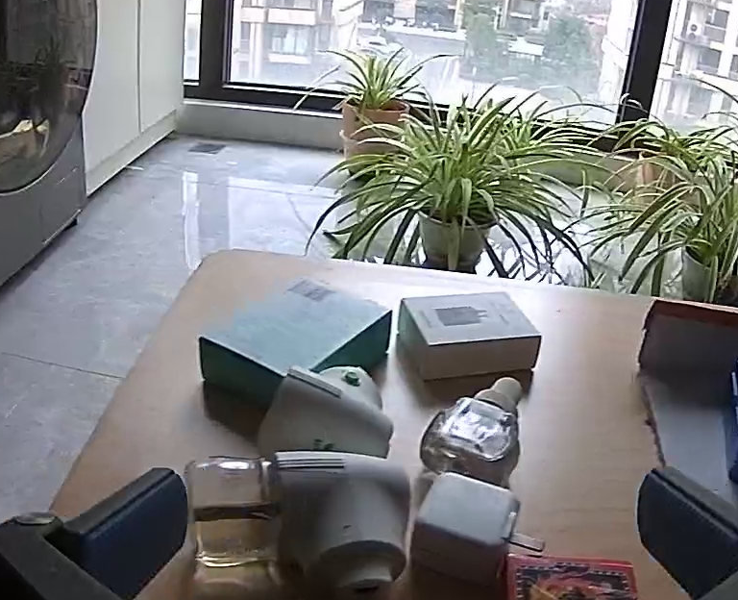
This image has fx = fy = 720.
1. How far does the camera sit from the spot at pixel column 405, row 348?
45.3 cm
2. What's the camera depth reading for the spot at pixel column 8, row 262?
116.0 cm
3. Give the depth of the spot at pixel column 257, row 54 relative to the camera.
196.6 cm
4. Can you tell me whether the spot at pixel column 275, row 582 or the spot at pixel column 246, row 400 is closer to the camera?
The spot at pixel column 275, row 582
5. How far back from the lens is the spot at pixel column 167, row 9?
169.7 cm
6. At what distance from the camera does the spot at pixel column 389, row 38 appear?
189.2 cm
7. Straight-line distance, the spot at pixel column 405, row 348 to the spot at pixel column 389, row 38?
162.3 cm
